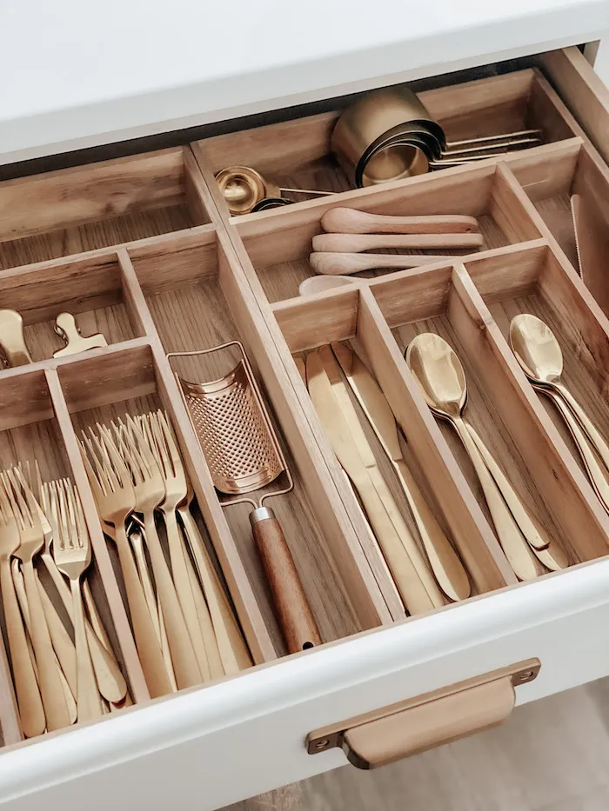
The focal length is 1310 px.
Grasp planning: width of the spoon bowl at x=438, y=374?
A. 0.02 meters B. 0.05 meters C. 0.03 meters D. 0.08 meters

C

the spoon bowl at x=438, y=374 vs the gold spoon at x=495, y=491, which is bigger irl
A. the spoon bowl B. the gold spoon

B

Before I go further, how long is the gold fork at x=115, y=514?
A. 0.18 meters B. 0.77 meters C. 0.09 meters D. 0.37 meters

A

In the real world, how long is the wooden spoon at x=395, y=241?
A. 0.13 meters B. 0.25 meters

A

